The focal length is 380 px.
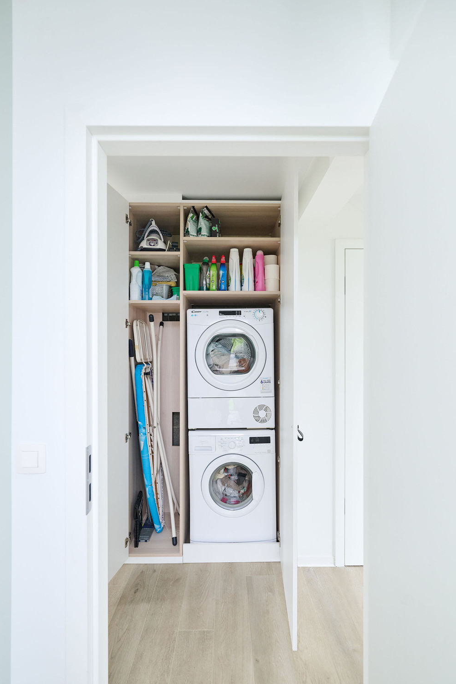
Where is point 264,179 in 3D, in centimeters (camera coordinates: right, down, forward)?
(23, -100, 233)

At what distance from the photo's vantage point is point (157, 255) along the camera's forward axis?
2.59 meters

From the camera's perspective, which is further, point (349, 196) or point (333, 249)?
point (333, 249)

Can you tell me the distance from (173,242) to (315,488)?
206 centimetres

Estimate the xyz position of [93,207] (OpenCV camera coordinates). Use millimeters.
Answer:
(-376, -375, 1061)

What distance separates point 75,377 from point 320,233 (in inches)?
78.6

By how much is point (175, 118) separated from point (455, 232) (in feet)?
2.48

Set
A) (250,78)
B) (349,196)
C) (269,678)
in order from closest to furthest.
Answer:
(250,78)
(269,678)
(349,196)

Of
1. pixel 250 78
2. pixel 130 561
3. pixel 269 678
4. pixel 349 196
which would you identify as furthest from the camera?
pixel 130 561

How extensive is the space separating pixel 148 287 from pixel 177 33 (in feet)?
5.54

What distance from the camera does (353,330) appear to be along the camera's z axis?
253cm

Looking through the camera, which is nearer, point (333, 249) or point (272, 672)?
point (272, 672)

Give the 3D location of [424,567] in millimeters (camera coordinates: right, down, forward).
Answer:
(379, 435, 730)

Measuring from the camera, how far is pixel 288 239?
1.96 meters

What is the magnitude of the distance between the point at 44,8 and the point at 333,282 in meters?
2.00

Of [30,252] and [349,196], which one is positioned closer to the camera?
[30,252]

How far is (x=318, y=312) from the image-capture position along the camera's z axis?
8.37 ft

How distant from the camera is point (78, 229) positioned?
3.36 feet

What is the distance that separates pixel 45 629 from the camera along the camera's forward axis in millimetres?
1003

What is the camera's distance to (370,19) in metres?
1.00

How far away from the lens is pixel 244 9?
998mm

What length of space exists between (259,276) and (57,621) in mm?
2060

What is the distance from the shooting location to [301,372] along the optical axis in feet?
8.36
